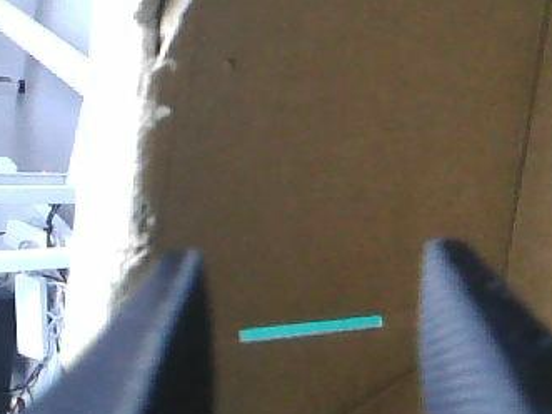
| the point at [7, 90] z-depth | 3.703 meters |
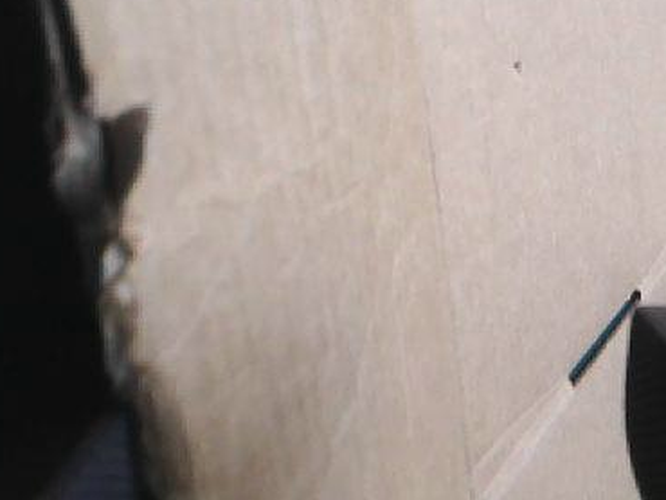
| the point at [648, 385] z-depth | 0.109 meters |
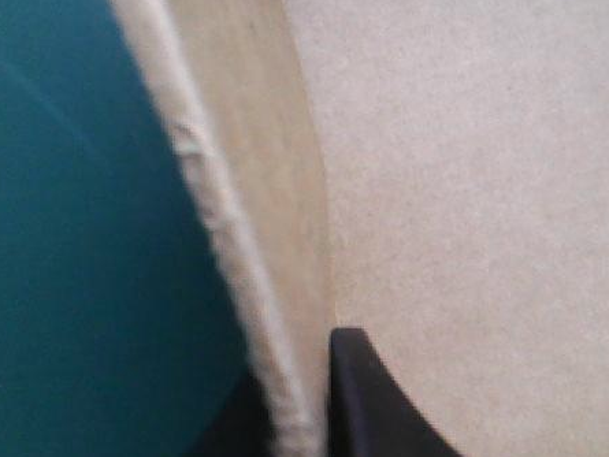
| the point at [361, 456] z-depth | 0.078 meters |
